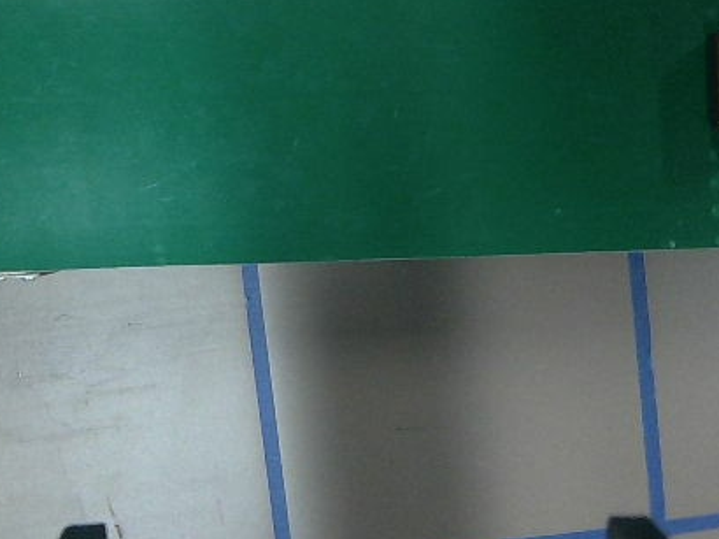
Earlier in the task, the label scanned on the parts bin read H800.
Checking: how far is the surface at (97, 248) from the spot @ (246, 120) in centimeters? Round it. 11 cm.
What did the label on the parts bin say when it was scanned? H800
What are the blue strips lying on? The blue strips are on the pale grey surface next to the green area.
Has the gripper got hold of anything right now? No, nothing
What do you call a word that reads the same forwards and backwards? A word that reads the same both ways is called a palindrome.
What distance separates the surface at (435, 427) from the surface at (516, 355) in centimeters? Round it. 7 cm.
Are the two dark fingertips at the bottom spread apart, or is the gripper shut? The gripper is open
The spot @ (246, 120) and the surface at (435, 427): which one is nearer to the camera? The spot @ (246, 120).
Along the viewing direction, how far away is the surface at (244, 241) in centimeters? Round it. 44 cm.
